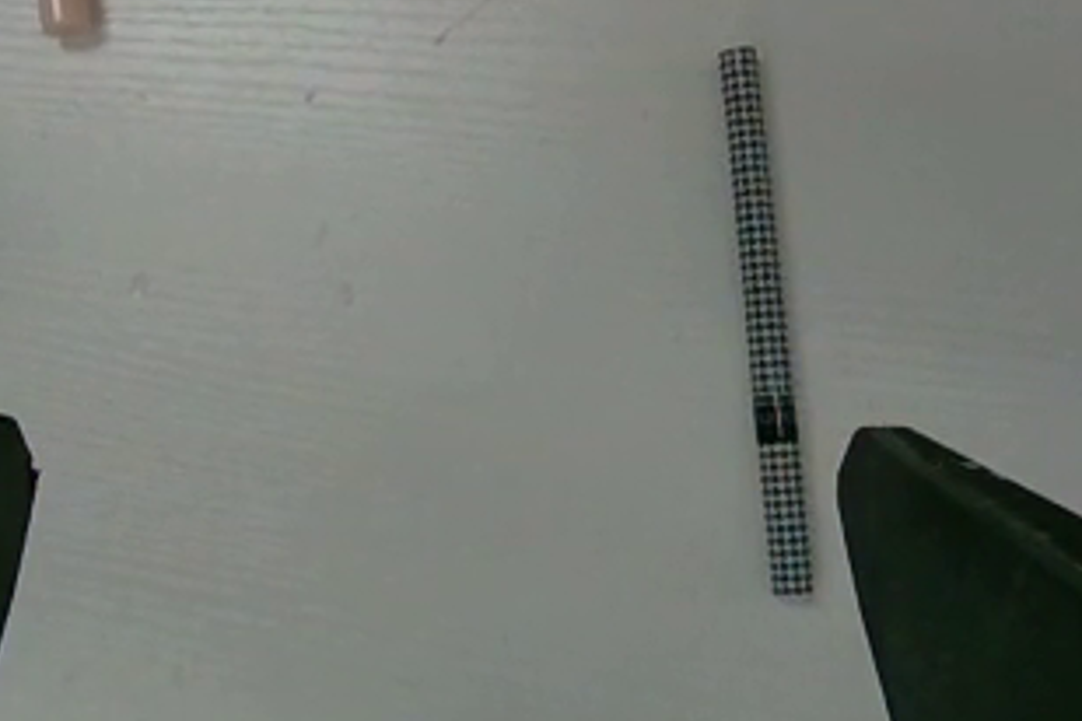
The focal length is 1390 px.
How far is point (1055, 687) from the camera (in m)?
0.098
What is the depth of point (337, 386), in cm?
33.6
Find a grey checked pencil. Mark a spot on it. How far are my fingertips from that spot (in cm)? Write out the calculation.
Where the fingertips would meet: pixel (425, 453), depth ≈ 14.9 cm
Grey checked pencil: pixel (737, 64), depth ≈ 32.5 cm
Forward = object depth - fingertip depth = 32.5 - 14.9 = 17.6 cm
Right of the fingertips ≈ 7.3 cm
Down from the fingertips ≈ -6.7 cm
Straight-line distance = √(forward² + right² + down²) = √(17.6² + 7.3² + (-6.7)²) = 20.2 cm
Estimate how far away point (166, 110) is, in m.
0.350
